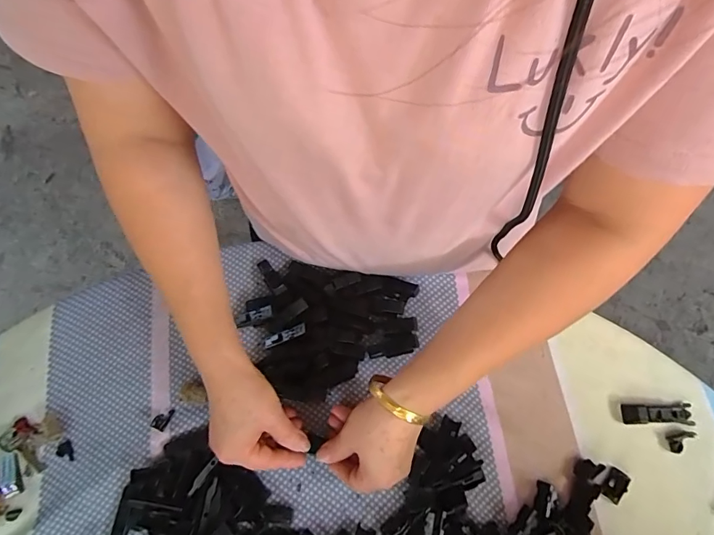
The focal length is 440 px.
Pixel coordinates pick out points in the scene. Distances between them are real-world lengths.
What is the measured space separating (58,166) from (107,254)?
40.1cm

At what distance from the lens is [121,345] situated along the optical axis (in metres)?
0.465

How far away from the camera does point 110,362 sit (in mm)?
459

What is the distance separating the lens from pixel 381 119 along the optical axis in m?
0.212

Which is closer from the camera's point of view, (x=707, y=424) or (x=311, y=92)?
(x=311, y=92)

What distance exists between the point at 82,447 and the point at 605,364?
524 millimetres

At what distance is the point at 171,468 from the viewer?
41.5 cm

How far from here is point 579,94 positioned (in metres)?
0.188

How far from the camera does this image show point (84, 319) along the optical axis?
475mm

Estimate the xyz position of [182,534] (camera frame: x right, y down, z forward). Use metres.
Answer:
(-0.153, 0.235, 0.386)

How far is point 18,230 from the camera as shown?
142.7cm

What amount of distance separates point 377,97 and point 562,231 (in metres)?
0.170

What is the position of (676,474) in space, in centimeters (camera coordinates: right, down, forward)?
(29.8, 19.3, 40.9)

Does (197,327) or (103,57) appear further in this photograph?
(197,327)

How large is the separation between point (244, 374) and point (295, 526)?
159mm

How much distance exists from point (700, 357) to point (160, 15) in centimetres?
157.0

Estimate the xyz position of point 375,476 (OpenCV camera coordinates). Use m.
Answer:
(0.015, 0.170, 0.357)

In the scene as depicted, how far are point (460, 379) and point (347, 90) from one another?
0.219 m

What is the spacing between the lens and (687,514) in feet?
1.314

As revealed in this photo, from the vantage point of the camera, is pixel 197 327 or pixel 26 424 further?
pixel 26 424

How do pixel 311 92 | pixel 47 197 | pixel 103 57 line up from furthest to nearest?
pixel 47 197 > pixel 103 57 > pixel 311 92

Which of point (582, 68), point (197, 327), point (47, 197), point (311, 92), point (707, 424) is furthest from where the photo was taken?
point (47, 197)

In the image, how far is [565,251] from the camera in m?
0.298
